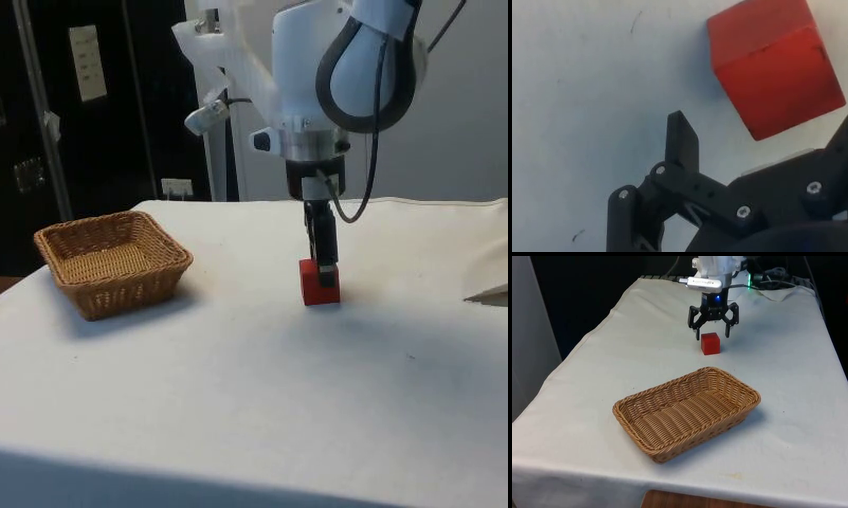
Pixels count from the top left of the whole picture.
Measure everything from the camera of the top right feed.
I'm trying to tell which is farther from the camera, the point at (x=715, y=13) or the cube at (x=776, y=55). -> the point at (x=715, y=13)
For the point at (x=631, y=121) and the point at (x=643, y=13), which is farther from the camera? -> the point at (x=631, y=121)
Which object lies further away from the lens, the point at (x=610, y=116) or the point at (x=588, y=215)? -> the point at (x=588, y=215)
